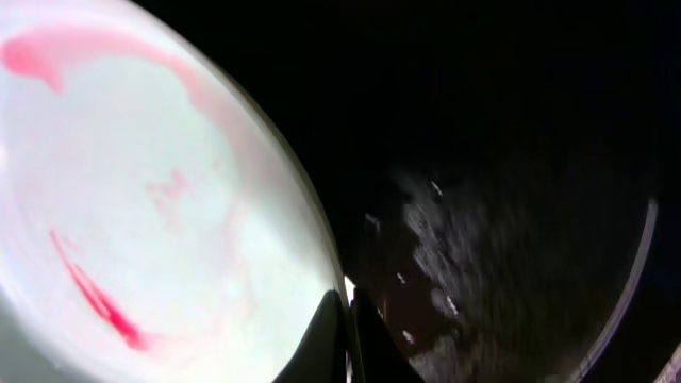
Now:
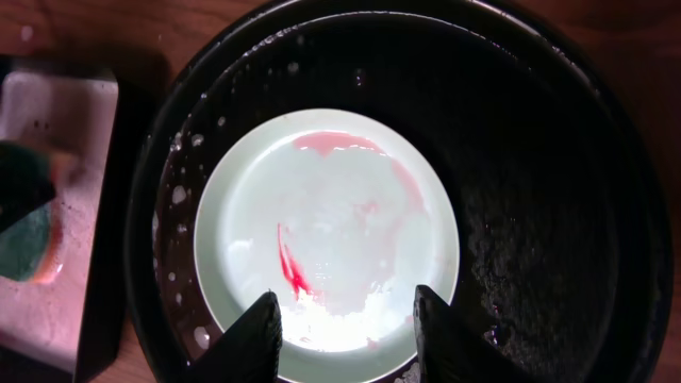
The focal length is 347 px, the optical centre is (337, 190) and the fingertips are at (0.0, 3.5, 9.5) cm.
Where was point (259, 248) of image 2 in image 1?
[36, 276]
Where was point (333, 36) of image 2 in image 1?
out of view
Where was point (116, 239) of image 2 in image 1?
out of view
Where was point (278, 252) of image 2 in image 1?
[72, 278]
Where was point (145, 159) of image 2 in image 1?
out of view
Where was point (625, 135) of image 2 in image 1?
out of view
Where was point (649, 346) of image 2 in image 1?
out of view
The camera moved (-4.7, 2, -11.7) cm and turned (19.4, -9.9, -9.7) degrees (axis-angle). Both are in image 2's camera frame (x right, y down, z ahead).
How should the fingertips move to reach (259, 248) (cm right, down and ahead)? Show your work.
Match in image 1: (36, 276)
Lens distortion: small
Corrected for the turn = (36, 276) rotated by (-19.4, 9.9, 9.7) degrees = (82, 345)
Shift in x = 82 - 259 = -177 px
Pixels from centre = 82 - 337 = -255 px
Depth = (focal length * move right - pixels from centre * move ahead) / shift = (347 * (-4.7) - (-255) * (-11.7)) / (-177) = (-1630.9 - 2983.5) / (-177) = -4614.4 / (-177) = 26.1 cm
Right of the camera = (x - centre x) * depth / focal length = (259 - 337) * 26.1 / 347 = -5.9 cm
Down from the camera = (y - centre y) * depth / focal length = (248 - 190) * 26.1 / 347 = 4.4 cm
Offset = (right, down, depth) - fingertips = (-5.9, 4.4, 26.1) - (0.0, 3.5, 9.5) = (-5.9, 0.9, 16.6) cm
Would closing now pinch that exact spot? no
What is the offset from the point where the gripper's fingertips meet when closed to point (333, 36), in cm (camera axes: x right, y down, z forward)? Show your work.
Match in image 1: out of view, so can't triangulate
Depth ~ 25.1 cm
Right of the camera = (x - centre x) * depth / focal length = (333 - 337) * 25.1 / 347 = -0.3 cm
Down from the camera = (y - centre y) * depth / focal length = (36 - 190) * 25.1 / 347 = -11.1 cm
Offset = (right, down, depth) - fingertips = (-0.3, -11.1, 25.1) - (0.0, 3.5, 9.5) = (-0.3, -14.6, 15.6) cm
Would closing now pinch that exact spot? no
